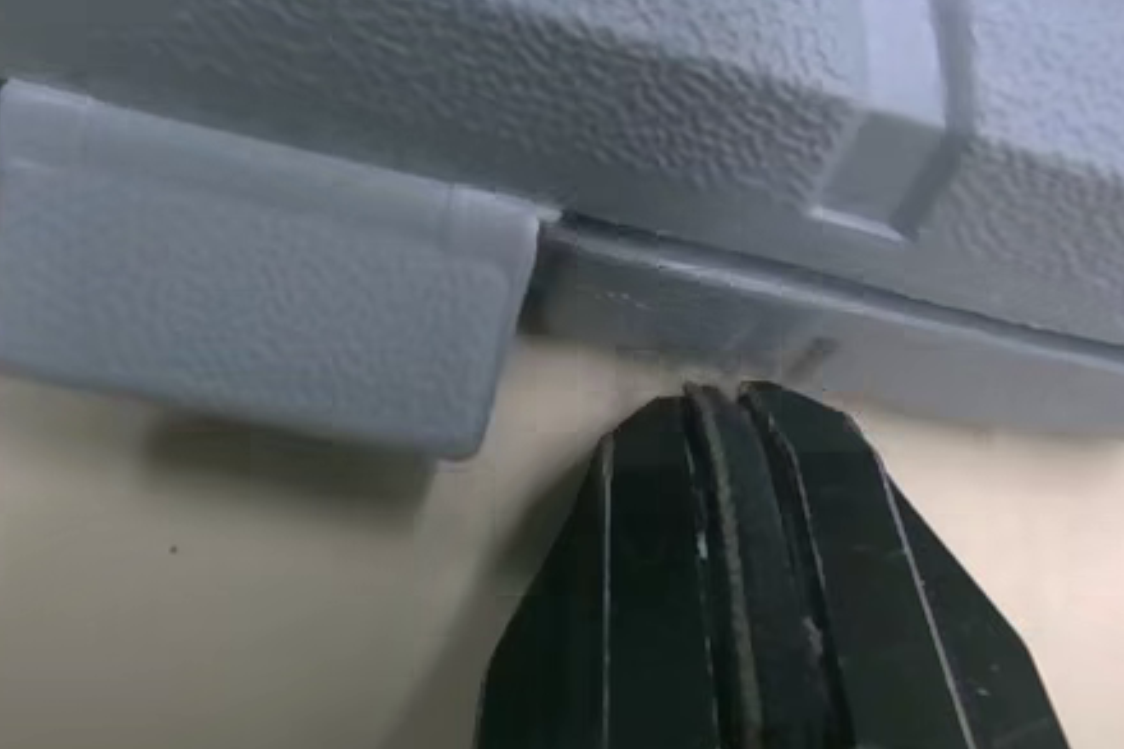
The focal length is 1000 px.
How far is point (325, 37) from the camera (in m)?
0.062
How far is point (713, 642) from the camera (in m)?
0.061
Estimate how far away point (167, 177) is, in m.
0.068
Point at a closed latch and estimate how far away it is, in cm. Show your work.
Pixel: (226, 272)
Opposite edges: (213, 414), (273, 147)
Apparent size = √((273 - 213)² + (414 - 147)²) = 274 px
Actual size ≈ 1.9 cm
Depth = focal length × actual size / apparent size = 1000 × 1.9 / 274 = 6.9 cm
